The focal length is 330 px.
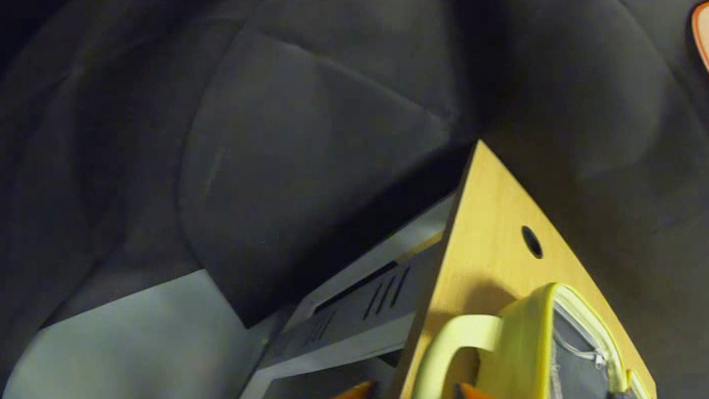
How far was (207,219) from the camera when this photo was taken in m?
0.610

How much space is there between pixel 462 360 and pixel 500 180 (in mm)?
370

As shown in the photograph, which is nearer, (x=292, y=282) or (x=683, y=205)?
(x=683, y=205)

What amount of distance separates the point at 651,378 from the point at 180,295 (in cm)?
157.9

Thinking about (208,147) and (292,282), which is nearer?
(208,147)

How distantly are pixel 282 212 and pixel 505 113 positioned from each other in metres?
0.446

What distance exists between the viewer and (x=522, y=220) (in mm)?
438

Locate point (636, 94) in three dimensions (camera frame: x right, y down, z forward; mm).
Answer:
(360, -193, 293)

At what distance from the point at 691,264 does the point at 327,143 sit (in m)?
0.724

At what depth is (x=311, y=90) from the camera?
0.449m

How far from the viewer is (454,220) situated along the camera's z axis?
0.317m

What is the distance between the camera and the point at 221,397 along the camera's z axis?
0.756m

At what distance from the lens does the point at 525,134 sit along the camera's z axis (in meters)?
0.449

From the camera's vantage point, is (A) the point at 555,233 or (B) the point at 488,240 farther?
(A) the point at 555,233

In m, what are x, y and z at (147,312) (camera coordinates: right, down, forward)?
(-0.696, 0.356, 0.832)

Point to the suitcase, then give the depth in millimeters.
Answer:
(575, 374), 210 millimeters

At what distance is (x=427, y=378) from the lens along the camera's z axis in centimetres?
12.6

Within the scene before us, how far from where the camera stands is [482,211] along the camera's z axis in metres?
0.372
